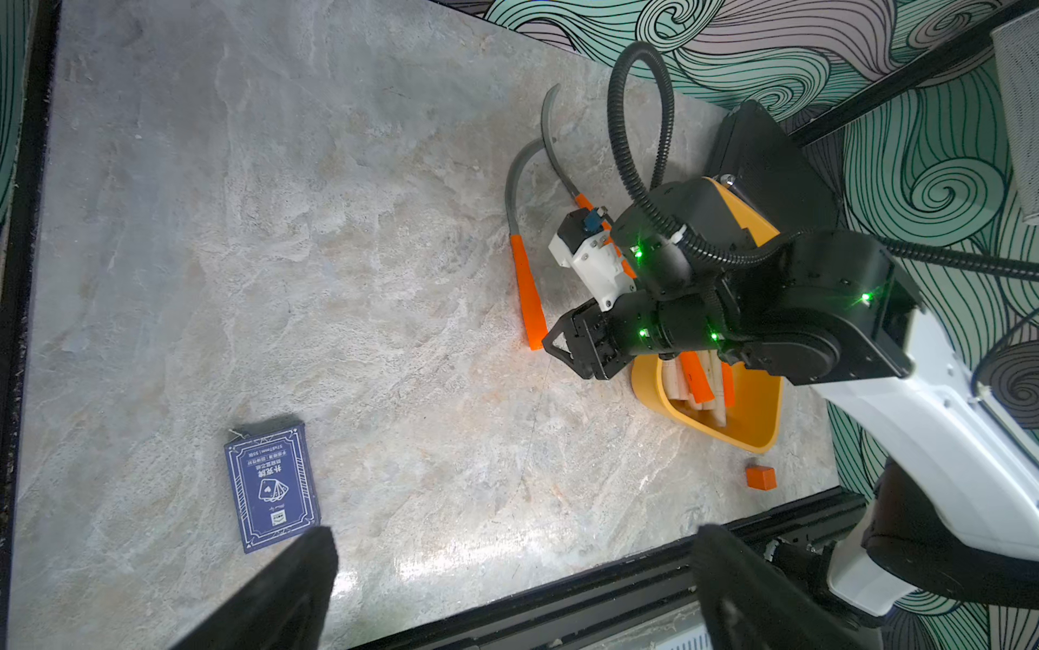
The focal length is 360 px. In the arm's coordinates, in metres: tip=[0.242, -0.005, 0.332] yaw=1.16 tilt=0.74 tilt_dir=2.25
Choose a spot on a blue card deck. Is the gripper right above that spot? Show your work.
Blue card deck: at (268, 461)
Going straight down, the gripper lands at: (394, 434)
Error right in the image ≈ -0.110 m
Error up in the image ≈ -0.017 m
Image right, in the arm's axes = (cos(yaw), sin(yaw)) = (cos(1.16), sin(1.16)) = (0.399, 0.917)
Image up, in the arm's axes = (-sin(yaw), cos(yaw)) = (-0.917, 0.399)
Move = error right × image right + error up × image up = -0.110 × (0.399, 0.917) + (-0.017) × (-0.917, 0.399) = (-0.028, -0.108) m
Goal = tip + move = (0.242, -0.005) + (-0.028, -0.108) = (0.214, -0.113) m
Length of the move = √((-0.028)² + (-0.108)²) = 0.112 m
Lined up (within 0.02 m)? 0.112 ≥ 0.02, so no
